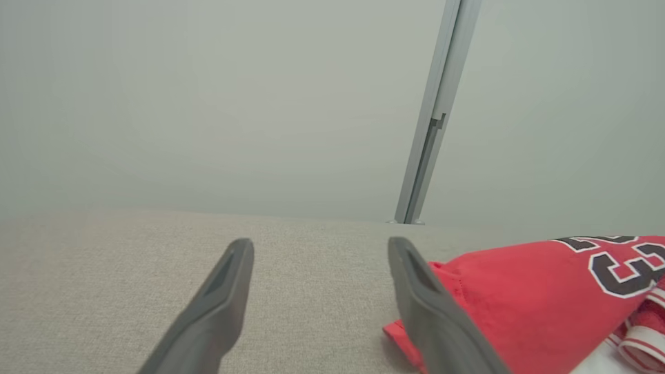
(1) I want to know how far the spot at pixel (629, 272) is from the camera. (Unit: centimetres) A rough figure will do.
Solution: 27
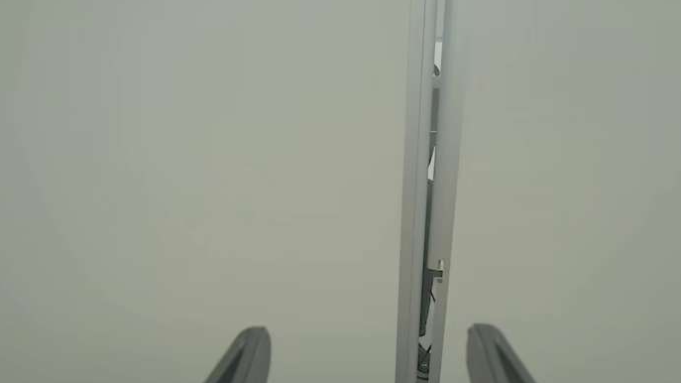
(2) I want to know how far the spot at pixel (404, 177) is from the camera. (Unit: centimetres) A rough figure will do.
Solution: 71
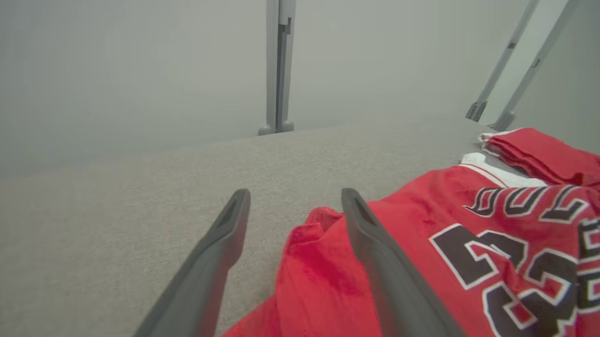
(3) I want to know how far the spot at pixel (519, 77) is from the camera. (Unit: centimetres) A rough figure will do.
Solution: 90
